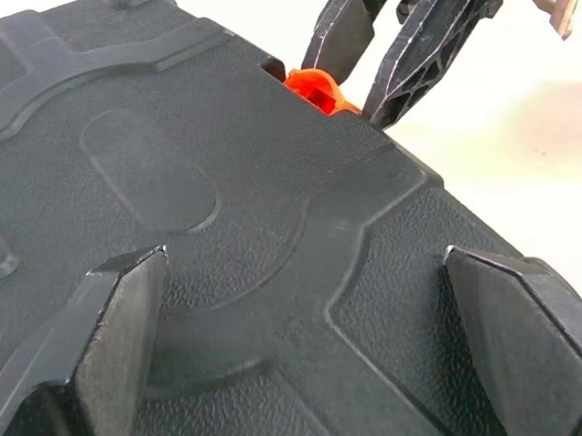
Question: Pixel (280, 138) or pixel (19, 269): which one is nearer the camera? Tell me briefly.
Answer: Pixel (19, 269) is the nearer one.

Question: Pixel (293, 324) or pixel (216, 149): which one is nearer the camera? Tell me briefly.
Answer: Pixel (293, 324) is the nearer one.

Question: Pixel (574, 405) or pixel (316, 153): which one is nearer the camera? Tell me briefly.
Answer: Pixel (574, 405) is the nearer one.

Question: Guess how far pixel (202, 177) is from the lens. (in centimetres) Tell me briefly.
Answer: I'd say 12.6 centimetres.

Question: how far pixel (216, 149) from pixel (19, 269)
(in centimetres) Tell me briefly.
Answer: roughly 6.3 centimetres

